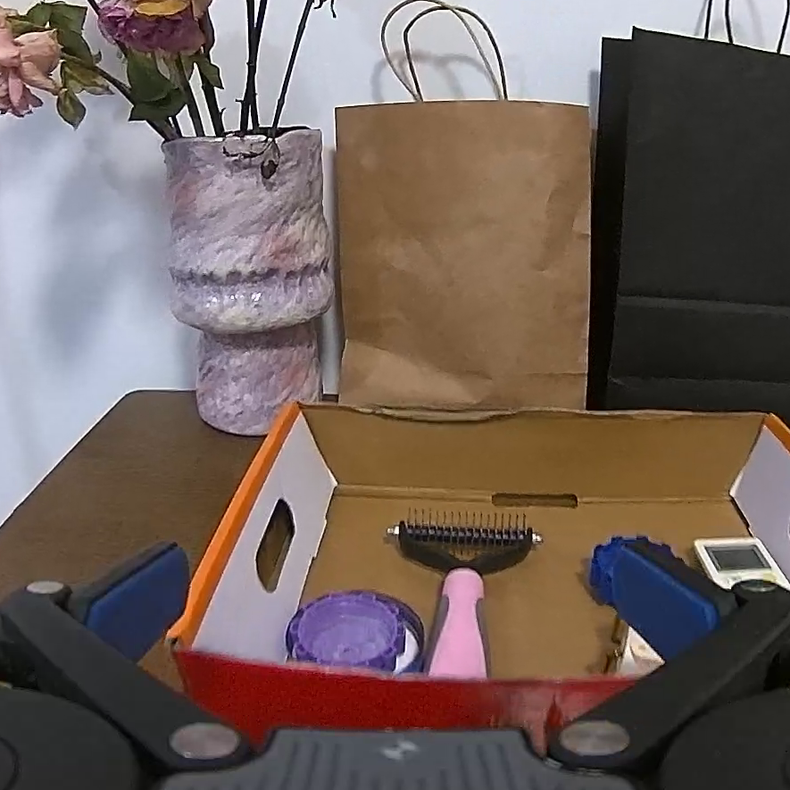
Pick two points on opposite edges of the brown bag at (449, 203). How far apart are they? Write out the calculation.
True span ≈ 20.2 cm
Edge pixels: (338, 203), (589, 203)
Apparent span = 589 - 338 = 251 px
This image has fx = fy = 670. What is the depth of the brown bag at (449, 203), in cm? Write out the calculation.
Depth = focal length · true span / apparent span = 670 · 20.2 / 251 = 53.9 cm
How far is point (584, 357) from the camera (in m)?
0.525
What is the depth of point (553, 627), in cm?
33.1
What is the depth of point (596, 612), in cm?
34.0
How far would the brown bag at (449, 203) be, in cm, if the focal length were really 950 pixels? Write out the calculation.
Depth = focal length · true span / apparent span = 950 · 20.2 / 251 = 76.5 cm
